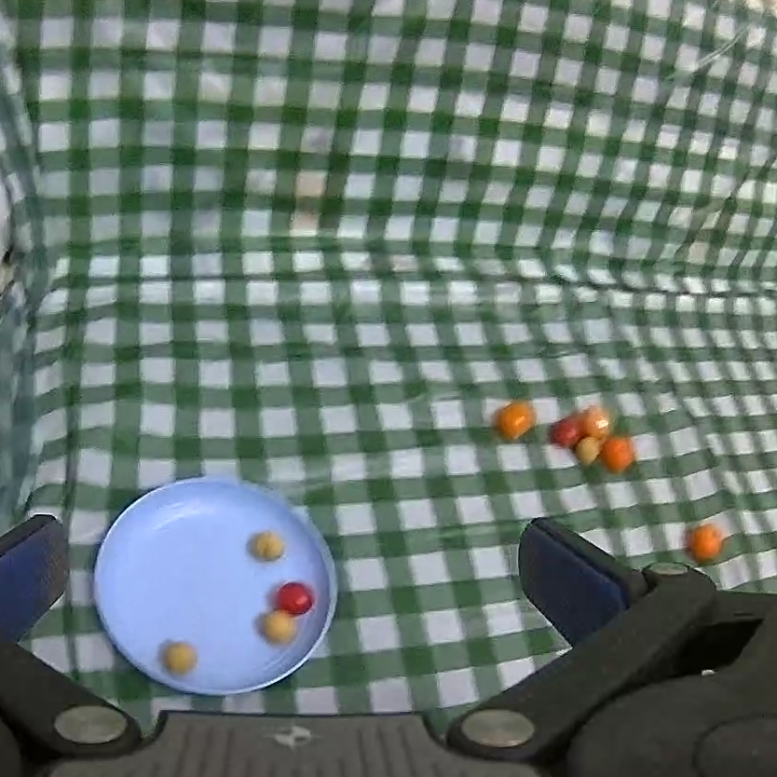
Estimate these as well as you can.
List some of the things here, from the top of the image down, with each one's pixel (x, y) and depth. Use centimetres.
1. orange fruit: [513, 419]; 70.2 cm
2. orange fruit: [596, 423]; 71.2 cm
3. red fruit: [565, 433]; 71.6 cm
4. orange fruit: [618, 454]; 69.0 cm
5. orange fruit: [705, 541]; 62.6 cm
6. yellow fruit: [267, 545]; 57.7 cm
7. light blue plate: [177, 564]; 56.5 cm
8. red fruit: [293, 598]; 54.4 cm
9. yellow fruit: [279, 627]; 52.7 cm
10. yellow fruit: [179, 658]; 49.7 cm

